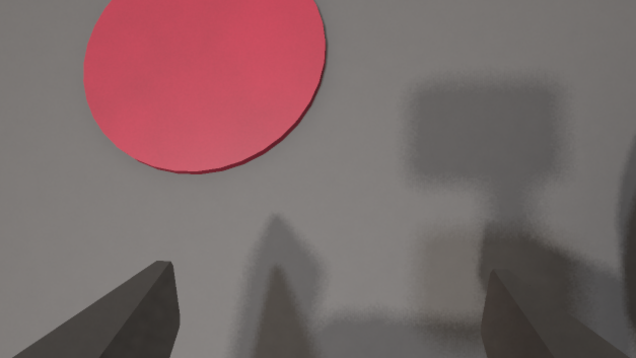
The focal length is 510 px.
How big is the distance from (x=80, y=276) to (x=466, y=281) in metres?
0.137

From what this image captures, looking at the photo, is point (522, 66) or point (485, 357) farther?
point (522, 66)

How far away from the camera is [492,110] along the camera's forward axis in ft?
0.613

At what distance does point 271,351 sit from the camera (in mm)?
172

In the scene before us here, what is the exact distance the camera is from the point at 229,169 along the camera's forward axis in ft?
0.628

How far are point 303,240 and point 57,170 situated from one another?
102mm

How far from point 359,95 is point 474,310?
0.087 meters

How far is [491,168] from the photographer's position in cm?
18.1

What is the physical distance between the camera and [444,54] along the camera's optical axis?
195mm

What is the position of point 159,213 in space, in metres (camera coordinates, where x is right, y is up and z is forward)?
(-0.059, -0.013, 0.190)

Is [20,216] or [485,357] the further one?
[20,216]

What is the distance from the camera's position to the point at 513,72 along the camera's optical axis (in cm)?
19.0

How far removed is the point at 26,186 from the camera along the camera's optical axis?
7.82 inches

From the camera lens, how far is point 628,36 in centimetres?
18.9

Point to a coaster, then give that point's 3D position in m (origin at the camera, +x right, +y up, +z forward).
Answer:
[203, 76], at (-0.045, 0.040, 0.199)

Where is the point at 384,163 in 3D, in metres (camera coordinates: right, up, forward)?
(0.024, 0.006, 0.185)

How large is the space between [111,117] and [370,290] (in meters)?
0.119
